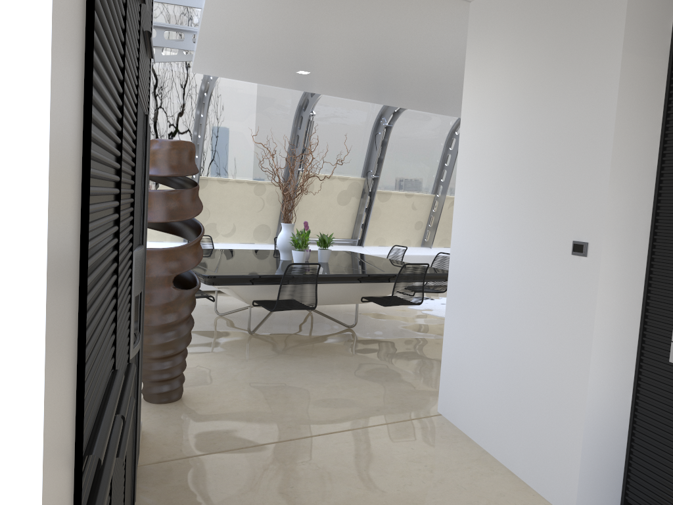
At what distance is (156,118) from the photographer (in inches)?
318

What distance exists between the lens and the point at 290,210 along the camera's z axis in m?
6.86

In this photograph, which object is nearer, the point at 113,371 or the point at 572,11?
the point at 113,371

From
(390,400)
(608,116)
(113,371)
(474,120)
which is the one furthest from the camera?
(390,400)

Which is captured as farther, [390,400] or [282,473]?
[390,400]

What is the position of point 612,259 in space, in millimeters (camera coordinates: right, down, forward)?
(1303, 33, 2748)

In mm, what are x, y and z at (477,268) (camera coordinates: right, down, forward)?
(919, 105, 3799)

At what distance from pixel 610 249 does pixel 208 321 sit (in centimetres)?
497

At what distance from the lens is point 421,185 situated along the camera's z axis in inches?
423

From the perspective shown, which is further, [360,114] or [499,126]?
[360,114]

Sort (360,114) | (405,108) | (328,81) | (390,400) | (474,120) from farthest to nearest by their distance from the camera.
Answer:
(360,114) > (405,108) > (328,81) > (390,400) > (474,120)

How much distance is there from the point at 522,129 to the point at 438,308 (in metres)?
5.52

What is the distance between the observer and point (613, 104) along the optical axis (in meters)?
2.69

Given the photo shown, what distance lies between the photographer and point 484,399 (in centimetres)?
366

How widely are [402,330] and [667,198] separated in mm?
4491

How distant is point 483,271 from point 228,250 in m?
4.52

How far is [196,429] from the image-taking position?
366 centimetres

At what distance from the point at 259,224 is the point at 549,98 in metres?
6.71

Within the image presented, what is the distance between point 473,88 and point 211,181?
556 cm

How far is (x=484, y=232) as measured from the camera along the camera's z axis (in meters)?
3.74

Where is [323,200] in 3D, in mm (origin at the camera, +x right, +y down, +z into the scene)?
(-215, -867, 9795)

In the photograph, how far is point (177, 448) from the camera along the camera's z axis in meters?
3.38

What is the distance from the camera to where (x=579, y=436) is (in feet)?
9.26
